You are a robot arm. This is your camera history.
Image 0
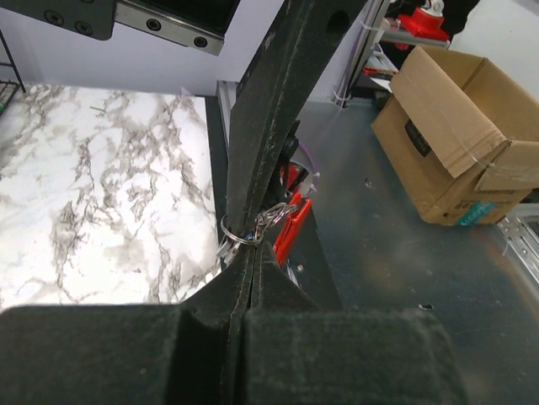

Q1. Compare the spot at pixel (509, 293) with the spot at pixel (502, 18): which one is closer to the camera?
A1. the spot at pixel (509, 293)

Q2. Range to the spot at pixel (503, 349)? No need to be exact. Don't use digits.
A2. forty-seven centimetres

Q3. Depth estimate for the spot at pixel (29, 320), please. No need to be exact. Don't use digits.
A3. three centimetres

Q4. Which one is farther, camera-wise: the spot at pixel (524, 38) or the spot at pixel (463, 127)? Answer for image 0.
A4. the spot at pixel (524, 38)

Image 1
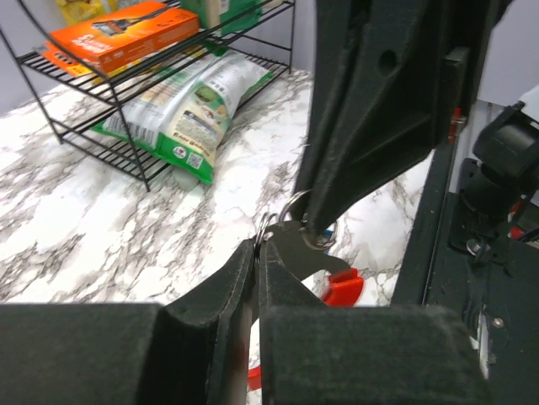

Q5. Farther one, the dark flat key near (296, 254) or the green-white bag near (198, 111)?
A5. the green-white bag

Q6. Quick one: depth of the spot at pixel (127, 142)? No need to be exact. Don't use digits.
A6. forty-eight centimetres

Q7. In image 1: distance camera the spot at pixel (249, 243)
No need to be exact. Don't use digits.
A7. fourteen centimetres

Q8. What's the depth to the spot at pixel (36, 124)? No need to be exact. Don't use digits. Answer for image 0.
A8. fifty-five centimetres

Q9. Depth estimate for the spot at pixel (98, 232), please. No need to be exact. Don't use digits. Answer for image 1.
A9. forty-two centimetres

